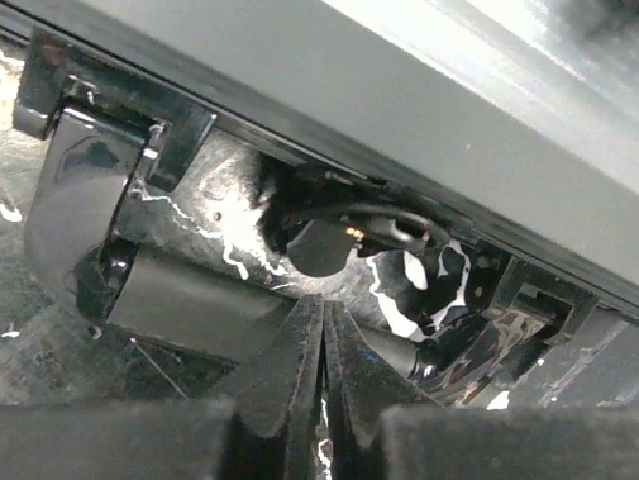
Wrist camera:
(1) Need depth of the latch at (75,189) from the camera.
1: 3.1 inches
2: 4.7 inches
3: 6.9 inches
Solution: 2
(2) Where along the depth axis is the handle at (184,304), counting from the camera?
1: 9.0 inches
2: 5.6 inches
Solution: 2
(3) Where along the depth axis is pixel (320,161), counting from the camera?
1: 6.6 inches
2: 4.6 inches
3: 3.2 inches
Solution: 2
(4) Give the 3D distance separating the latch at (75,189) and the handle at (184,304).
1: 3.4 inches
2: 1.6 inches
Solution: 2
